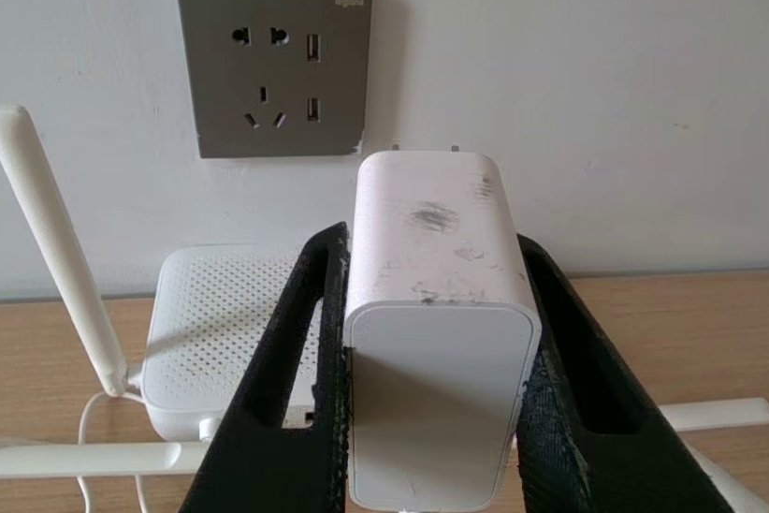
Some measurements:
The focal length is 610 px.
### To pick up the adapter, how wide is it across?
0.030m

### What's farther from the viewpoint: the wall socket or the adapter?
the wall socket

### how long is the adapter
0.073m

